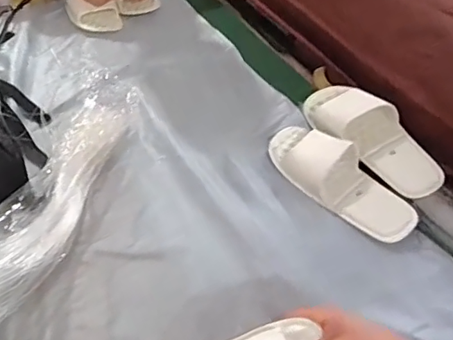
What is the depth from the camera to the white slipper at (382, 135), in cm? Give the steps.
Edges: (315, 90), (441, 187)
Real size across the line of sight: about 24.7 cm
Size in pixels = sqrt((441 - 315)^2 + (187 - 90)^2) = 159 px
Focal length: about 490 px
Distance = focal length * real size / size in pixels = 490 * 24.7 / 159 = 76.1 cm
